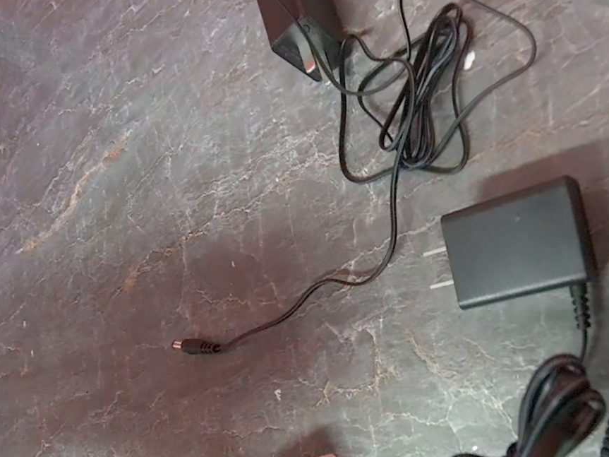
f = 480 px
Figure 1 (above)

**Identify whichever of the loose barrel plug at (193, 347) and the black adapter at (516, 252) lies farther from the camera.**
The loose barrel plug.

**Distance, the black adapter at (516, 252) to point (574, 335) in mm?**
38 mm.

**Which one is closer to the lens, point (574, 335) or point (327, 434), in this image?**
Point (574, 335).

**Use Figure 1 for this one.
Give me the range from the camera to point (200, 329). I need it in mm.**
314 mm.

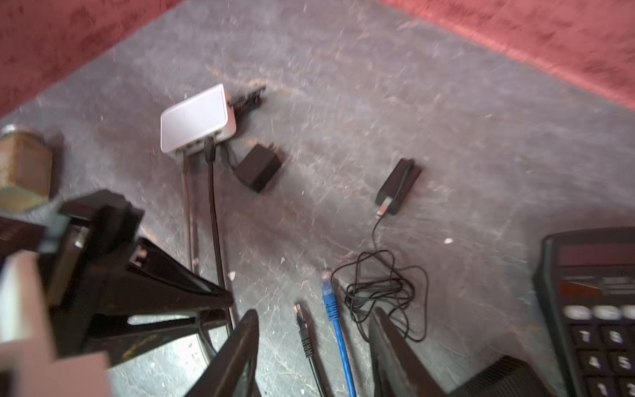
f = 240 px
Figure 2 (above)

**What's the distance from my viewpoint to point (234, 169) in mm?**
291 mm.

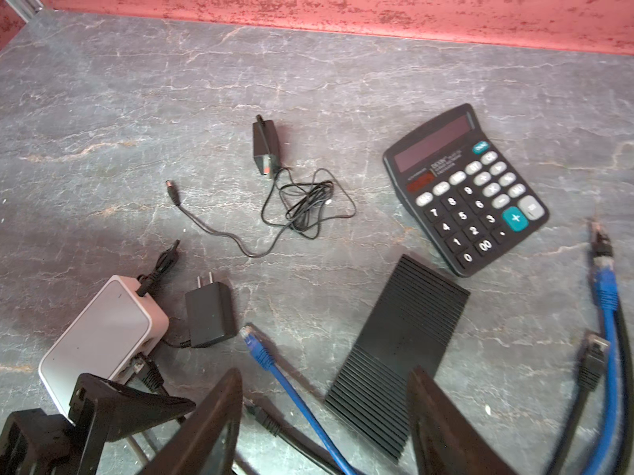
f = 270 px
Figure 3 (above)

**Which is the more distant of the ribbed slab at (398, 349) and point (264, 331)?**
Point (264, 331).

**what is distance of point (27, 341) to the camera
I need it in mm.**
287 mm.

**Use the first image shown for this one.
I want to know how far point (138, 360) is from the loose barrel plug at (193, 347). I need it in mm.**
68 mm.

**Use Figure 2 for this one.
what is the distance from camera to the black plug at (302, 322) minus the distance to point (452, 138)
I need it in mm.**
-73 mm.

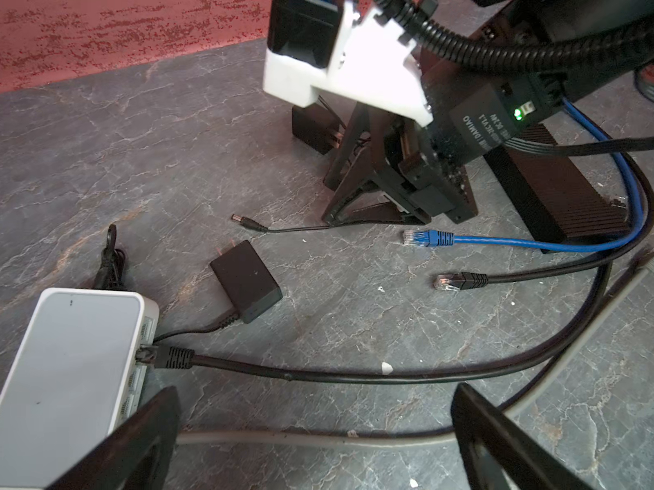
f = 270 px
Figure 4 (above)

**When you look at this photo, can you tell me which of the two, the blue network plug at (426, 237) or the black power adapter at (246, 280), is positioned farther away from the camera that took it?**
The blue network plug.

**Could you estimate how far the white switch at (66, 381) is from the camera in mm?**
162 mm.

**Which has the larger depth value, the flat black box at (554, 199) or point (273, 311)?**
The flat black box at (554, 199).

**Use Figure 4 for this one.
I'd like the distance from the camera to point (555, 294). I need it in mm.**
253 mm.

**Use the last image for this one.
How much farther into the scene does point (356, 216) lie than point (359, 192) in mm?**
37 mm.

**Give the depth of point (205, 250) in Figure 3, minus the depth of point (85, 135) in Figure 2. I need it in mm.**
-63 mm.

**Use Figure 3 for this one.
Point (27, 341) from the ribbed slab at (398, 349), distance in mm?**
377 mm.

